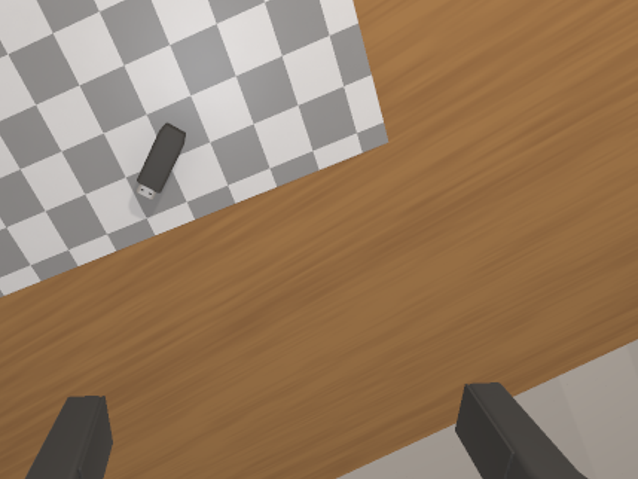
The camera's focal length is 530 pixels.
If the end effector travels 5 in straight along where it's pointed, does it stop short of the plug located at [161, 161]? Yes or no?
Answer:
yes
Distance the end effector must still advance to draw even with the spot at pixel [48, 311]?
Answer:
Only counting the approach direction, the spot at pixel [48, 311] is forward of the fingertip plane by 10.0 in.
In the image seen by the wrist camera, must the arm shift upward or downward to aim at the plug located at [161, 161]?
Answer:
From the wrist cam's viewpoint, getting the tool on the plug located at [161, 161] means going up.
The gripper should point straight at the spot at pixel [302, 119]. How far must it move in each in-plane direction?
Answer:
To point right at the spot at pixel [302, 119], I need to shift 1.4 in right and 1.3 in up.
